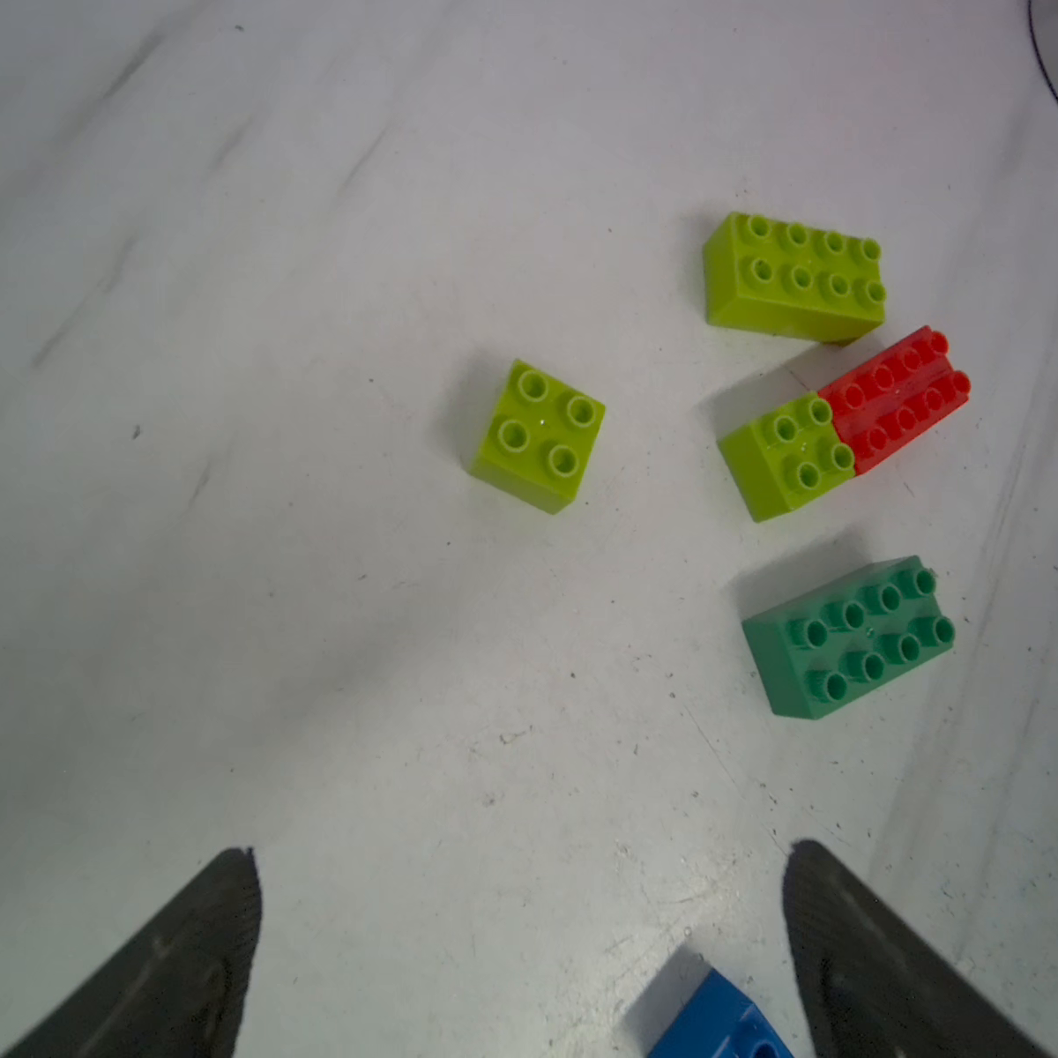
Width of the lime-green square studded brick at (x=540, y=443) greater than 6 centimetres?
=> no
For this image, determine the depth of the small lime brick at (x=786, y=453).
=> 19.9 centimetres
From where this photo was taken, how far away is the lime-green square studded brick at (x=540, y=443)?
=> 17.7 centimetres
